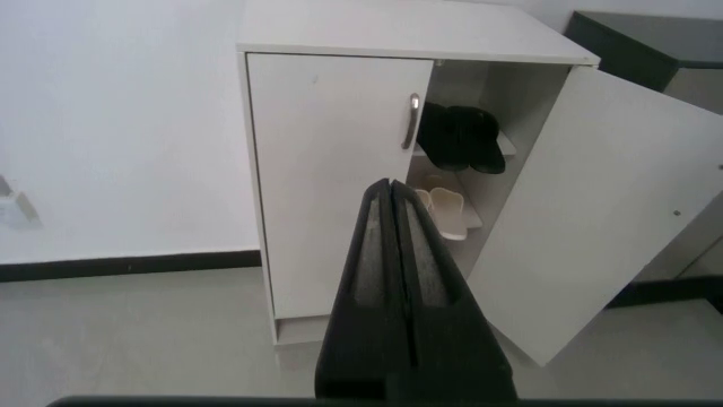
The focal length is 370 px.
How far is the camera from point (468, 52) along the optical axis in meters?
0.552

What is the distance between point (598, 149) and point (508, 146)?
0.675 feet

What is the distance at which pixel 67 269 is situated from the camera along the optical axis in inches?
45.07

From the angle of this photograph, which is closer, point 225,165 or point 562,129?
point 562,129

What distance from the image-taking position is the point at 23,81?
771 mm

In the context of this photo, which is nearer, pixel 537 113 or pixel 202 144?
pixel 537 113

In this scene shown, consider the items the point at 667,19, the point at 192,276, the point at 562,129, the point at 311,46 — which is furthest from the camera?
the point at 192,276

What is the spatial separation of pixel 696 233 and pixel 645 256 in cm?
71.4

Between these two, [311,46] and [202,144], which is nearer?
[311,46]

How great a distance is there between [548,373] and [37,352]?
1.491 metres

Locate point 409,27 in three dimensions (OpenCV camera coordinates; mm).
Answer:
(84, -299, 609)

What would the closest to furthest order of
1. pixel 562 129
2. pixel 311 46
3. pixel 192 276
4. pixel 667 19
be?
pixel 311 46, pixel 562 129, pixel 667 19, pixel 192 276

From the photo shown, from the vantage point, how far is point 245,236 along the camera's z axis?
1.188m

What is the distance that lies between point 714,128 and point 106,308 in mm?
1477

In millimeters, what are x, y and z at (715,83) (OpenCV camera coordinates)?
(680, -237, 692)

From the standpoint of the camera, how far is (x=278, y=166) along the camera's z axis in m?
0.623

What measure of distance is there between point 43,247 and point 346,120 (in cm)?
106.9

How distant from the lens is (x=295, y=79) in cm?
52.7

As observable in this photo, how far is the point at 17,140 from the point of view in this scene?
855 millimetres

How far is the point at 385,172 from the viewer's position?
0.687 metres

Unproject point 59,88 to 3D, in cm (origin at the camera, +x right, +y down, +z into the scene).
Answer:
(-65.0, -25.8, 79.1)

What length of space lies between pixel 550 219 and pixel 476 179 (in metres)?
0.264

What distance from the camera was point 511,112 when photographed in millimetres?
838
